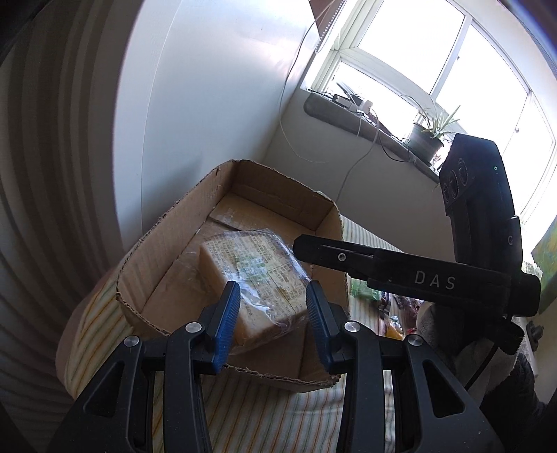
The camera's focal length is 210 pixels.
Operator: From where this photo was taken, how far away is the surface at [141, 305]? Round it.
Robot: 6 in.
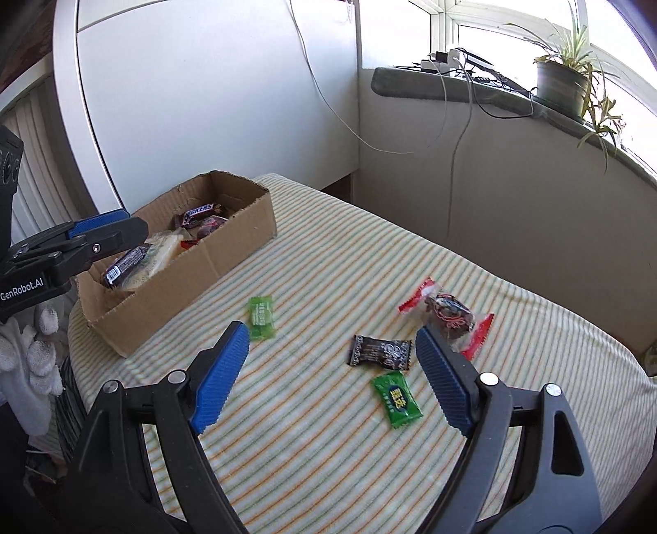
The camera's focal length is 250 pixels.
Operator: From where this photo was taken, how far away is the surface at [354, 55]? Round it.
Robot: 19 in.
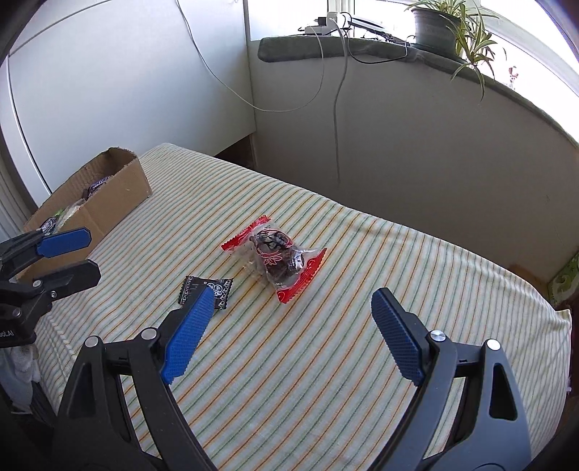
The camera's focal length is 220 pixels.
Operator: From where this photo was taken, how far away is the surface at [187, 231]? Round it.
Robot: 9 in.
